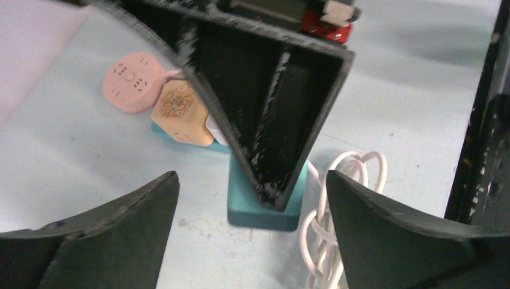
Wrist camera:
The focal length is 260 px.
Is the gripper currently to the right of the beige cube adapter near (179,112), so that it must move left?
Yes
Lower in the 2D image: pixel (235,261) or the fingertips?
Pixel (235,261)
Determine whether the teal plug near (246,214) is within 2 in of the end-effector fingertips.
Yes
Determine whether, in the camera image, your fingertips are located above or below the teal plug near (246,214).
Above
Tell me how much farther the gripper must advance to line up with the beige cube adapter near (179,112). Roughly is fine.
12 cm
